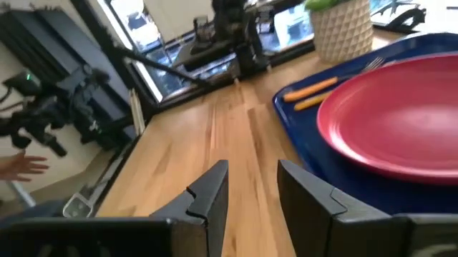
Which one's nearer to the gripper jaws — the orange handle at pixel [293, 96] or the pink plate at pixel [388, 113]?
The pink plate.
